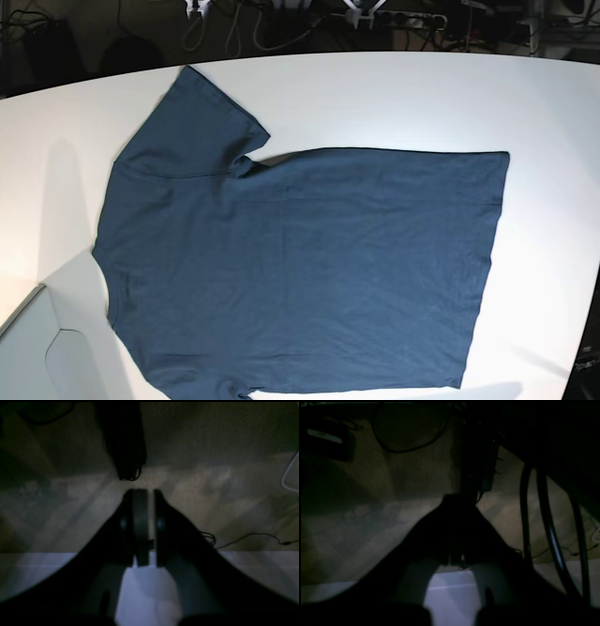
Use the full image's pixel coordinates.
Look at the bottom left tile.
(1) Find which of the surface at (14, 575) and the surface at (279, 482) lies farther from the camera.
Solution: the surface at (14, 575)
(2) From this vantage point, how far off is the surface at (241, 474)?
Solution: 64 cm
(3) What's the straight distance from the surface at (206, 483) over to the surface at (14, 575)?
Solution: 130 cm
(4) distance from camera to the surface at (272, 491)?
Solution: 69 cm
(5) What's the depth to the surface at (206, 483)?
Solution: 68 cm
